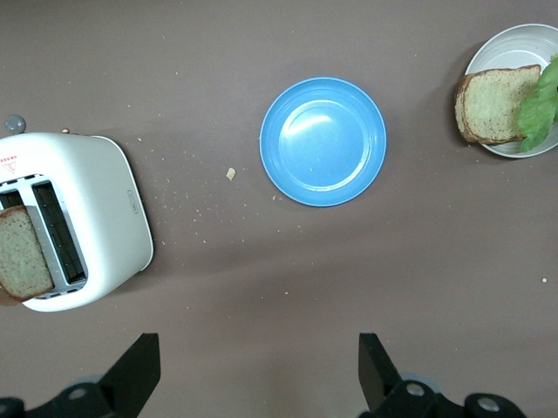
Distance, point 170,138 to the toaster at 106,228 (centimetres)? Just the number. -> 18.8
Distance, point 471,225 to point 348,222 (centimetres)? Just the number. -> 21.1
Distance, point 405,360 to point 428,362 (centimetres)? Just the number. -> 4.2
Distance, point 246,388 to point 359,64 (centimetres)? Just the number. -> 59.5
Give me the depth of point 471,225. In centimetres, please. Just the number. -> 57.2
